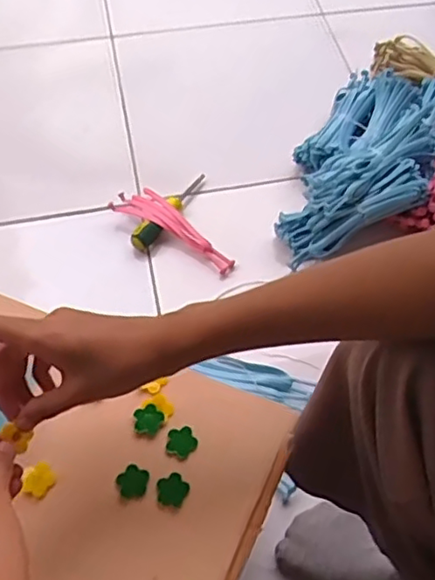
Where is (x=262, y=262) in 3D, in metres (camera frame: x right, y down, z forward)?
(0.061, -0.037, 0.825)

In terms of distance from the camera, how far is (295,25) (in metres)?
1.037

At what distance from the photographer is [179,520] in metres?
0.432

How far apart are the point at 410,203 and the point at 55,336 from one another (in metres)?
0.561

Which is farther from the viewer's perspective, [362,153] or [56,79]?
[56,79]

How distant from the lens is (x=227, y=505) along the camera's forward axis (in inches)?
17.22

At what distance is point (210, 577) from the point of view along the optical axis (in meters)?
0.415

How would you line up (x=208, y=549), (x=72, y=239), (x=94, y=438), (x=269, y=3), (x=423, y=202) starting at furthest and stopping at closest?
(x=269, y=3) > (x=72, y=239) > (x=423, y=202) > (x=94, y=438) > (x=208, y=549)

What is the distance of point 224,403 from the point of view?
0.472 meters

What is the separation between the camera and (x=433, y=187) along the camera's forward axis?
0.806 metres

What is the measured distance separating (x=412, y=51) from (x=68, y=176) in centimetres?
109.4

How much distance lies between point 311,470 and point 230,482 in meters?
0.125

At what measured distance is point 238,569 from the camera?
0.417m

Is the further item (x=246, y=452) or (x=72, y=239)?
(x=72, y=239)

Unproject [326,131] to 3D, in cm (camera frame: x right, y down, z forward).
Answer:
(15.8, -23.0, 87.8)

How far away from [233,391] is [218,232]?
0.394 meters

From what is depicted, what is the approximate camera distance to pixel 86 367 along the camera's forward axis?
0.377m

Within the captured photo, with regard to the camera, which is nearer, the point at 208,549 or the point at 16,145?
the point at 208,549

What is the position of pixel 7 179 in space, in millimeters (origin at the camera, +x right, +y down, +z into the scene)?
(-574, -305, 1735)

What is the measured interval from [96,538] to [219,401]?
0.418 feet

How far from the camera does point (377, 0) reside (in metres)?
1.569

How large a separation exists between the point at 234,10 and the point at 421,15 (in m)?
0.440

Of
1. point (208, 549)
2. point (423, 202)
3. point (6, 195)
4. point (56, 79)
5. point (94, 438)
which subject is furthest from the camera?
point (6, 195)
